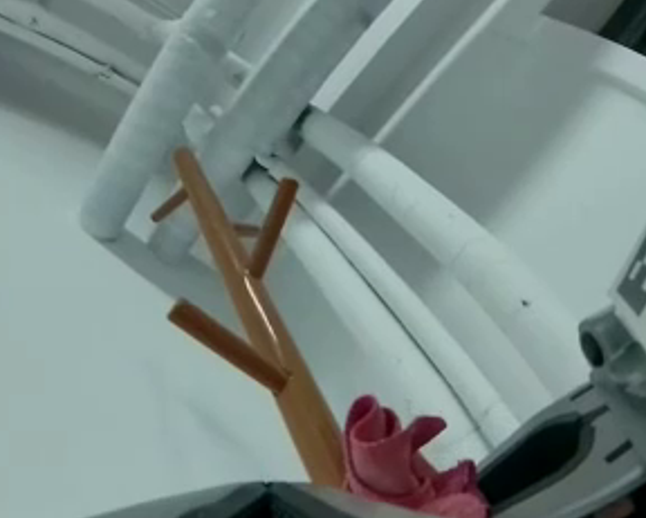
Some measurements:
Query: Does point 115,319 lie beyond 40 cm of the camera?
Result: Yes.
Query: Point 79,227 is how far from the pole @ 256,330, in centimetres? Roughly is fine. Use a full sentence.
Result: The 3D distance between the pole @ 256,330 and point 79,227 comes to 67 cm.
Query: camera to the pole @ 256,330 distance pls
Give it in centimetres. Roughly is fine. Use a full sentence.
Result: The pole @ 256,330 is at a depth of 24 cm.
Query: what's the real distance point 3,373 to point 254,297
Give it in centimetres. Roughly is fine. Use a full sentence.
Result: The Euclidean distance from point 3,373 to point 254,297 measures 39 cm.
